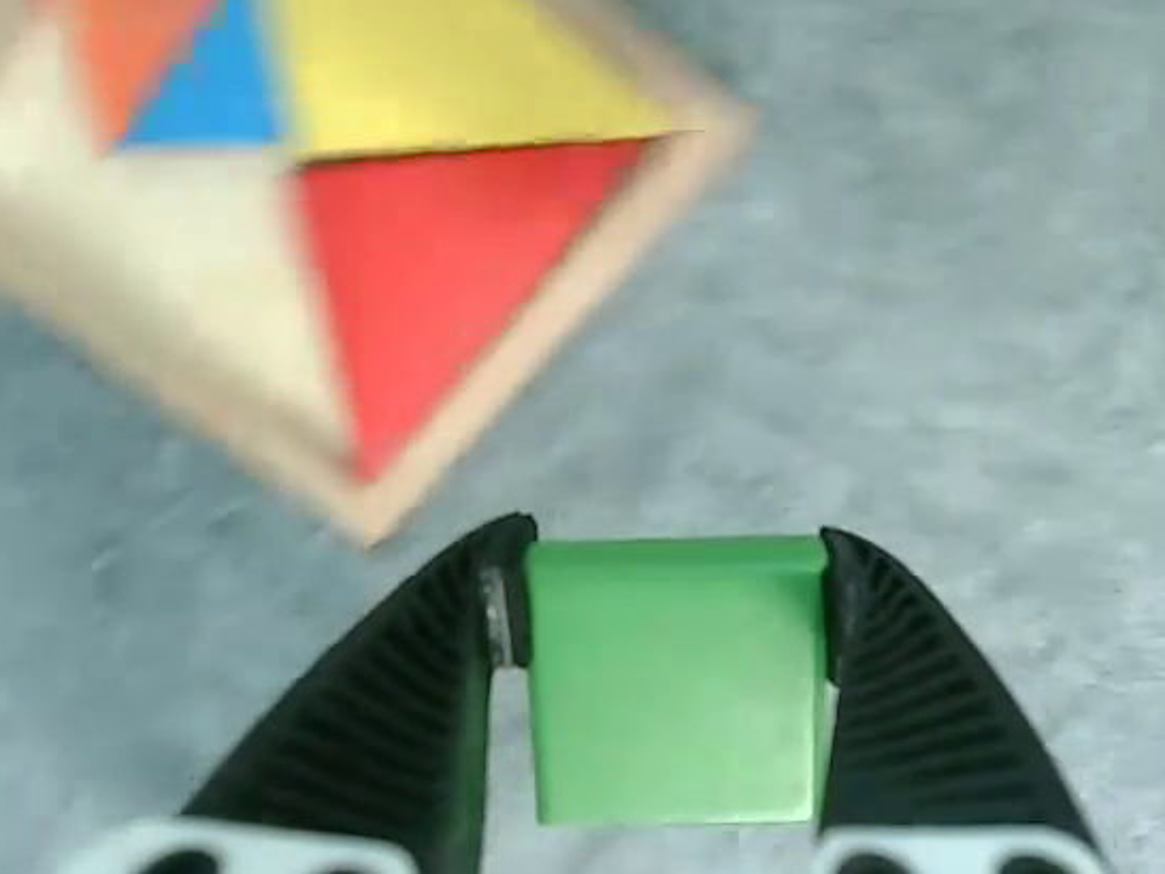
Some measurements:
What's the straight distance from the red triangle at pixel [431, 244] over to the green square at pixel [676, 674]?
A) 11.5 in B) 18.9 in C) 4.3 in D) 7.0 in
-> C
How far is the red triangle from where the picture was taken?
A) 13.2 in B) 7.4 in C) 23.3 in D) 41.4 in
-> B
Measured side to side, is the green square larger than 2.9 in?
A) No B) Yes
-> A
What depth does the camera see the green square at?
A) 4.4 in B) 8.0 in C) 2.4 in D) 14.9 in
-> A
